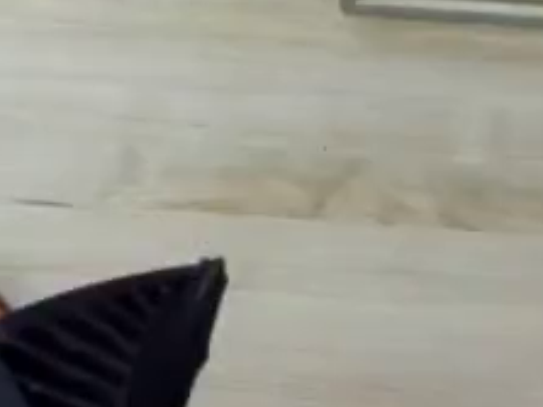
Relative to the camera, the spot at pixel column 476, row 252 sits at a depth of 451 mm.
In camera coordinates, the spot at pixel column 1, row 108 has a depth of 560 mm.
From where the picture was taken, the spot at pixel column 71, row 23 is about 601 mm away.
